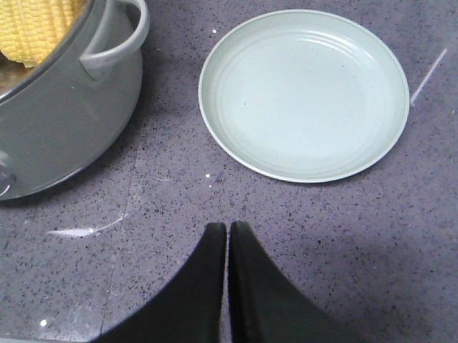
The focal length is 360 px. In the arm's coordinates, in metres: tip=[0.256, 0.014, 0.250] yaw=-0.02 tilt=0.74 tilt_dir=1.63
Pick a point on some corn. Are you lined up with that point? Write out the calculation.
Corn: pixel (39, 27)
Spot straight below the gripper: (240, 277)
Offset right in the image ≈ -0.146 m
Offset up in the image ≈ 0.171 m
Image right, in the arm's axes = (cos(yaw), sin(yaw)) = (cos(-0.02), sin(-0.02)) = (1.000, -0.020)
Image up, in the arm's axes = (-sin(yaw), cos(yaw)) = (0.020, 1.000)
Move = offset right × image right + offset up × image up = -0.146 × (1.000, -0.020) + 0.171 × (0.020, 1.000) = (-0.143, 0.174) m
Goal = tip + move = (0.256, 0.014) + (-0.143, 0.174) = (0.113, 0.188) m
Distance to move = √((-0.143)² + 0.174²) = 0.225 m
Lined up (within 0.02 m)? 0.225 ≥ 0.02, so no
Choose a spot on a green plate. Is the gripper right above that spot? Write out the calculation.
Green plate: pixel (304, 93)
Spot straight below the gripper: (240, 277)
Offset right in the image ≈ 0.065 m
Offset up in the image ≈ 0.175 m
Image right, in the arm's axes = (cos(yaw), sin(yaw)) = (cos(-0.02), sin(-0.02)) = (1.000, -0.020)
Image up, in the arm's axes = (-sin(yaw), cos(yaw)) = (0.020, 1.000)
Move = offset right × image right + offset up × image up = 0.065 × (1.000, -0.020) + 0.175 × (0.020, 1.000) = (0.069, 0.174) m
Goal = tip + move = (0.256, 0.014) + (0.069, 0.174) = (0.325, 0.188) m
Distance to move = √(0.069² + 0.174²) = 0.187 m
Lined up (within 0.02 m)? 0.187 ≥ 0.02, so no
